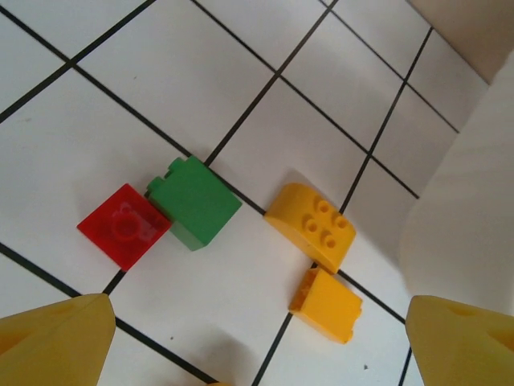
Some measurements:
the red plastic brick seen at x=125, y=225 distance (gripper tips) = 94 millimeters
the green brick seen at x=191, y=197 forward separation from the jaw tips along the gripper's axis = 78 millimeters
the green brick seen at x=191, y=197 left-right relation to gripper = left
